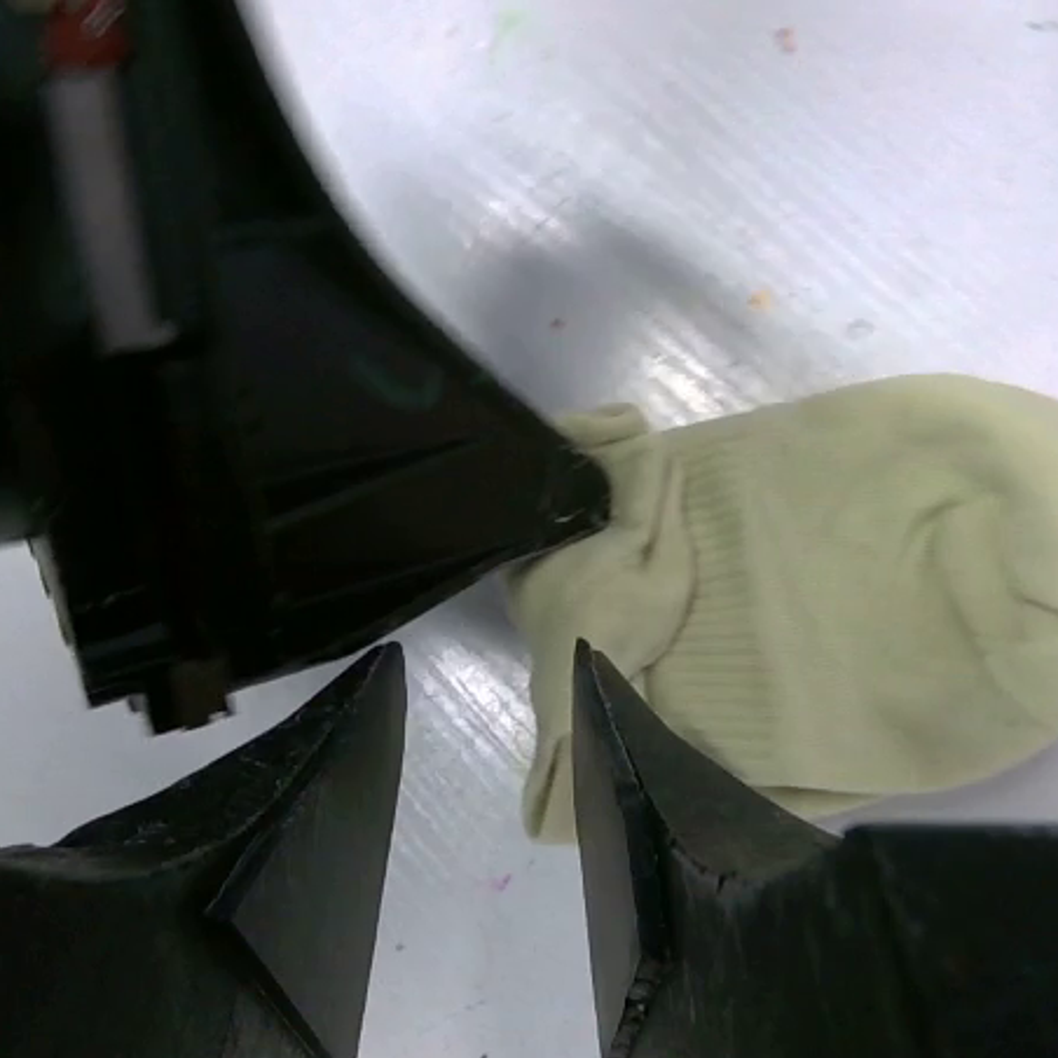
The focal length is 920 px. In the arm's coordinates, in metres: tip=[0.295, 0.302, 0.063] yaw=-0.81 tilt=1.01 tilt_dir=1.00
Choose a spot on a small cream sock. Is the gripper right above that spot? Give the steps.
Small cream sock: pixel (864, 591)
Where the gripper would land: (570, 664)
Error right in the picture ~ 0.058 m
Error up in the picture ~ 0.014 m
Picture right, in the arm's axes = (cos(yaw), sin(yaw)) = (cos(-0.81), sin(-0.81)) = (0.689, -0.724)
Picture up, in the arm's axes = (-sin(yaw), cos(yaw)) = (0.724, 0.689)
Move = error right * picture right + error up * picture up = 0.058 * (0.689, -0.724) + 0.014 * (0.724, 0.689) = (0.050, -0.032) m
New position = tip + move = (0.295, 0.302) + (0.050, -0.032) = (0.345, 0.270) m
Length of the move = sqrt(0.050**2 + (-0.032)**2) = 0.059 m
Lined up (within 0.02 m)? 0.059 >= 0.02, so no
